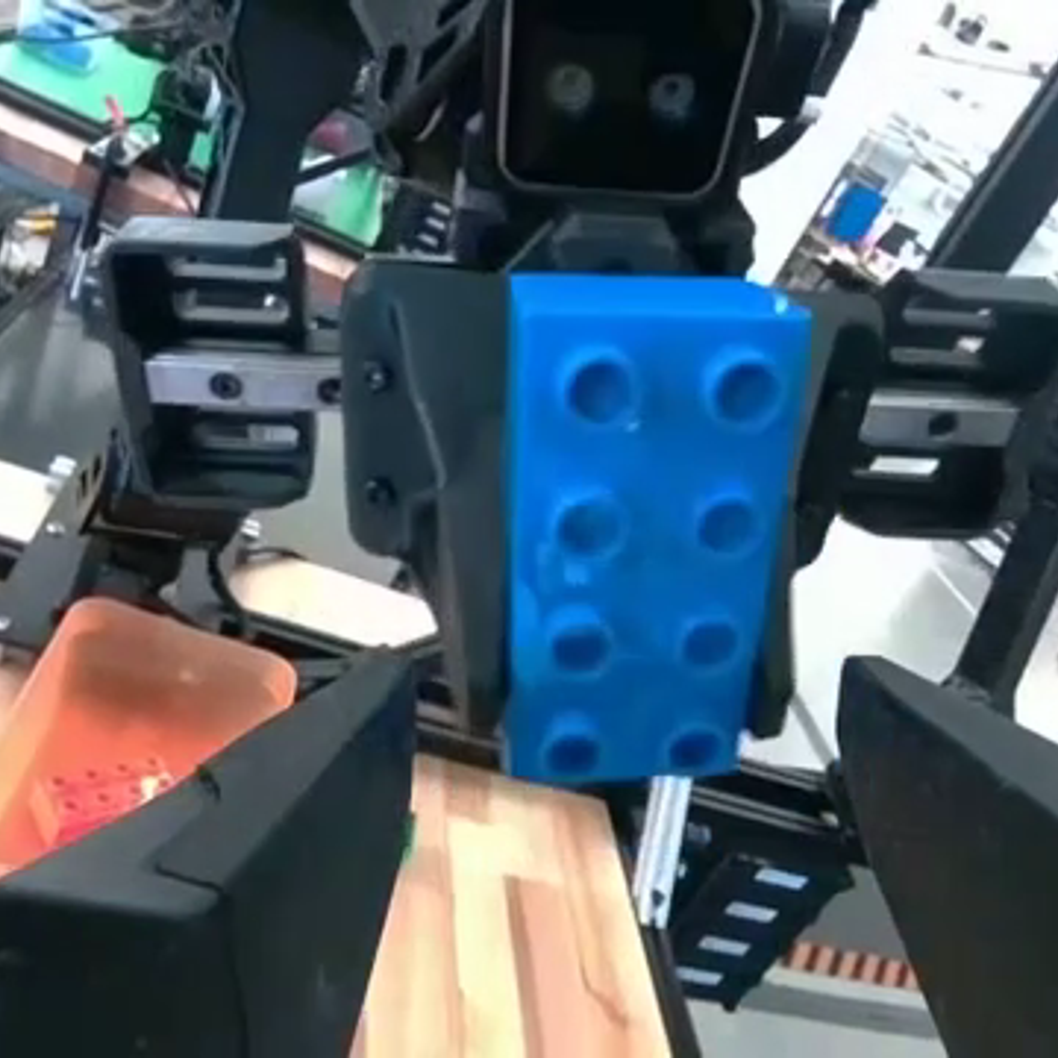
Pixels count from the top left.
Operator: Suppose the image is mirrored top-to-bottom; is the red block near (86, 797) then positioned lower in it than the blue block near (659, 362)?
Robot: No
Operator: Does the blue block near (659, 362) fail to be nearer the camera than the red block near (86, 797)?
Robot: No
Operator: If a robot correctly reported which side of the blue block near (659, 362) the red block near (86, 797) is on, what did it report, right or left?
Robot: Left
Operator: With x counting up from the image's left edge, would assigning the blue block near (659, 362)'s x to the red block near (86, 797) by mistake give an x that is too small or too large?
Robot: Too large
